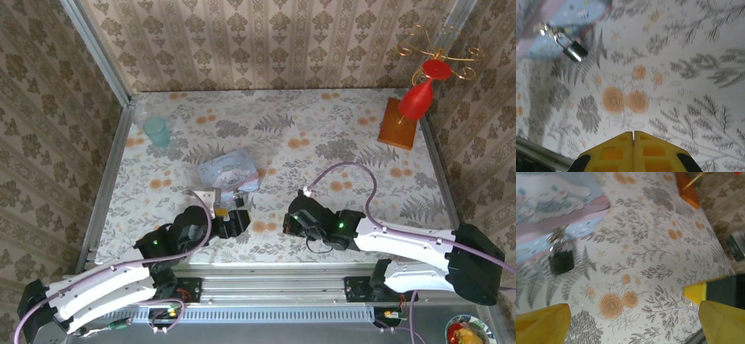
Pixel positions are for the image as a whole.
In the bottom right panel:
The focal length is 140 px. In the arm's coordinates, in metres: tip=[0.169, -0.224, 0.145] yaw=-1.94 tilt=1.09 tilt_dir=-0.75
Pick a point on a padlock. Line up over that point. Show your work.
Padlock: at (561, 261)
Spot straight below the gripper: (577, 323)
Error right in the picture ≈ -0.042 m
Error up in the picture ≈ 0.072 m
Picture right, in the arm's axes = (cos(yaw), sin(yaw)) = (cos(-1.94), sin(-1.94)) = (-0.361, -0.933)
Picture up, in the arm's axes = (-sin(yaw), cos(yaw)) = (0.933, -0.361)
Move = error right × picture right + error up × picture up = -0.042 × (-0.361, -0.933) + 0.072 × (0.933, -0.361) = (0.082, 0.013) m
Goal = tip + move = (0.169, -0.224) + (0.082, 0.013) = (0.251, -0.211) m
Length of the move = √(0.082² + 0.013²) = 0.083 m
Lined up before the move (within 0.02 m)? 0.083 ≥ 0.02, so no
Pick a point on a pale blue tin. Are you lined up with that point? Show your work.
Pale blue tin: at (551, 208)
Spot straight below the gripper: (577, 323)
Error right in the picture ≈ -0.069 m
Error up in the picture ≈ 0.107 m
Picture right, in the arm's axes = (cos(yaw), sin(yaw)) = (cos(-1.94), sin(-1.94)) = (-0.361, -0.933)
Picture up, in the arm's axes = (-sin(yaw), cos(yaw)) = (0.933, -0.361)
Move = error right × picture right + error up × picture up = -0.069 × (-0.361, -0.933) + 0.107 × (0.933, -0.361) = (0.125, 0.026) m
Goal = tip + move = (0.169, -0.224) + (0.125, 0.026) = (0.294, -0.198) m
Length of the move = √(0.125² + 0.026²) = 0.128 m
Lined up (within 0.02 m)? 0.128 ≥ 0.02, so no
